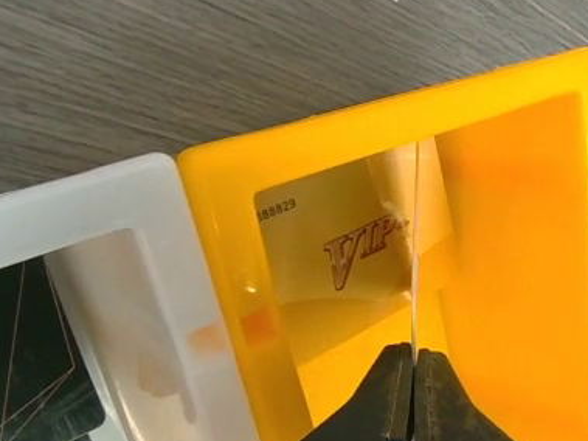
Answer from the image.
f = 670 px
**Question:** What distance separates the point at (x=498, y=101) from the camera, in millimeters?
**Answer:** 157 millimeters

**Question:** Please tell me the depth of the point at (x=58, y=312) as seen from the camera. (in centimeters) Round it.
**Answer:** 17 centimeters

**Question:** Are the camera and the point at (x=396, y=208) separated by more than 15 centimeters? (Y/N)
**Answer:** Y

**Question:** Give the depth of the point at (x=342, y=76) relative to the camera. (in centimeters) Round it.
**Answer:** 23 centimeters

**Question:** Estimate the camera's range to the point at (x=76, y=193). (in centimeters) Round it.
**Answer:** 12 centimeters

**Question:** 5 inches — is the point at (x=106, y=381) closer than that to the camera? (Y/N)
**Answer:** N

